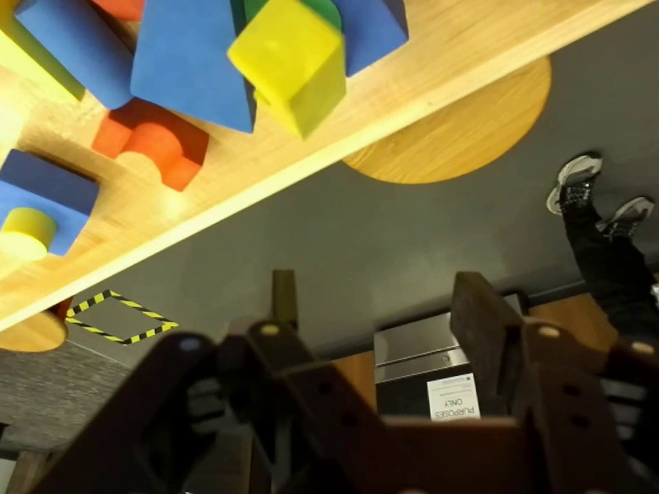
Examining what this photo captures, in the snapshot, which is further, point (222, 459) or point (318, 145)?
point (222, 459)

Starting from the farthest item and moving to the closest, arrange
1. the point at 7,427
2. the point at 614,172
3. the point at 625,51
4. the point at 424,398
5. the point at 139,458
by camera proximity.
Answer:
1. the point at 7,427
2. the point at 424,398
3. the point at 614,172
4. the point at 625,51
5. the point at 139,458

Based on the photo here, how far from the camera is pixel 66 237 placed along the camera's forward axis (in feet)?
1.35

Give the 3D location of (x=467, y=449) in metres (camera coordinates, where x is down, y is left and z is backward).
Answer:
(0.035, -0.024, -0.090)

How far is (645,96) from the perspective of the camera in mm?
1377

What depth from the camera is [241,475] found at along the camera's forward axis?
2.32 metres

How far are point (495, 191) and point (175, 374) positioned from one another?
1.67 metres

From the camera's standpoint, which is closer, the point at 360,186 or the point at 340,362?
the point at 360,186

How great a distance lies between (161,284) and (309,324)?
2.324 feet

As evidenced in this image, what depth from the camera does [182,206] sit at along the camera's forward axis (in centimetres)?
44.8

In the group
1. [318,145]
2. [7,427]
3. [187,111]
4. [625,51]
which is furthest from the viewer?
[7,427]

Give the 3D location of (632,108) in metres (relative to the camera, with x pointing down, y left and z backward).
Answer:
(-0.369, -0.798, -1.408)

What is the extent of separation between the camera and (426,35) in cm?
32.9

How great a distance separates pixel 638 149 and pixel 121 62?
159.5 centimetres

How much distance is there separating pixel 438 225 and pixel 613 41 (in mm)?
736

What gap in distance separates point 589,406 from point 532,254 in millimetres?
1971

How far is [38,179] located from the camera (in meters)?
0.39

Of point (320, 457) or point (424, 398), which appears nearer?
point (320, 457)

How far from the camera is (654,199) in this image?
170.5cm

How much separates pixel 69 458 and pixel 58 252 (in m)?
0.39

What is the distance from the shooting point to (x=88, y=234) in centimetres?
47.8

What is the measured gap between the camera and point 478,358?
0.509ft

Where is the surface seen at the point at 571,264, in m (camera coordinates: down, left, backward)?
(0.066, -0.909, -1.989)
